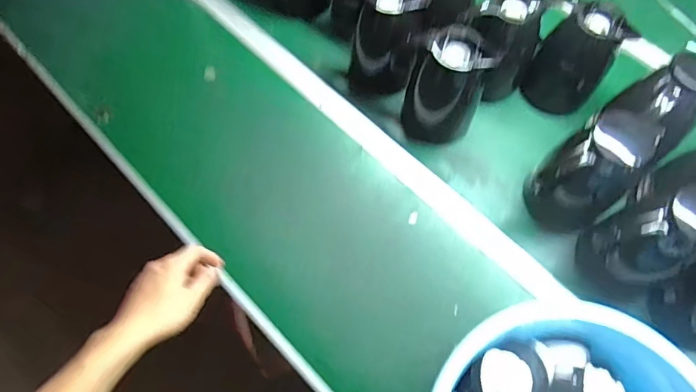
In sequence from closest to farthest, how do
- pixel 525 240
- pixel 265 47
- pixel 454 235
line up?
pixel 454 235
pixel 525 240
pixel 265 47

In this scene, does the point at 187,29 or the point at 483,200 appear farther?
the point at 187,29

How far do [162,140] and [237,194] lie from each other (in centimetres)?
18.5

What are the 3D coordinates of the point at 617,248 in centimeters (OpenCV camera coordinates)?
(41.0, 7.8, 70.4)

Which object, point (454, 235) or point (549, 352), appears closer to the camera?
point (549, 352)

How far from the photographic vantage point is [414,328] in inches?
28.87

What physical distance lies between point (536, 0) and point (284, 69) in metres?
0.48

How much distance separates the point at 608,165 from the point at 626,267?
6.99 inches

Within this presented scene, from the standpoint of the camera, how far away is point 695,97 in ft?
2.19

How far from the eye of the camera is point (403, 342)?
726 millimetres

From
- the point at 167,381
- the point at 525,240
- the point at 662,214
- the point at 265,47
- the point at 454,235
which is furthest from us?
the point at 167,381

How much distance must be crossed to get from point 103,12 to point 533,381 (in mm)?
1046

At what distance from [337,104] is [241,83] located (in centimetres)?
20.0

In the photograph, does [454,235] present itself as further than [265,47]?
No

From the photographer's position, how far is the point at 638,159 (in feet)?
2.08

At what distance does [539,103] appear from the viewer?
2.871 feet

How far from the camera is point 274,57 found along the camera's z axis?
3.102 feet

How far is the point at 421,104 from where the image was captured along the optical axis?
0.79 metres

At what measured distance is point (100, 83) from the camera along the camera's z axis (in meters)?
0.91

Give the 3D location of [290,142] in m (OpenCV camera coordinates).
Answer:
(-0.108, -0.102, 0.869)

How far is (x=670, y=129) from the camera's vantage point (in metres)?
0.70

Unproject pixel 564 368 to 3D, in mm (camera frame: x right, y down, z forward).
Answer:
(290, 231, 627)

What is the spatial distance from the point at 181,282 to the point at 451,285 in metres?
0.42
